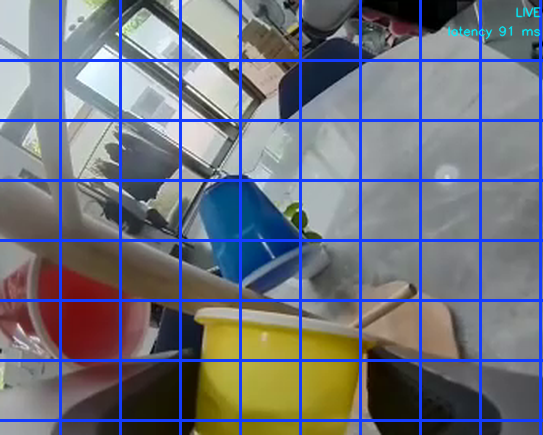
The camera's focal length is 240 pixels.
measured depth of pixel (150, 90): 10 feet
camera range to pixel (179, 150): 11 feet
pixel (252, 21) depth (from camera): 9 feet
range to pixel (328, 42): 2 feet
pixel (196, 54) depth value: 11 feet
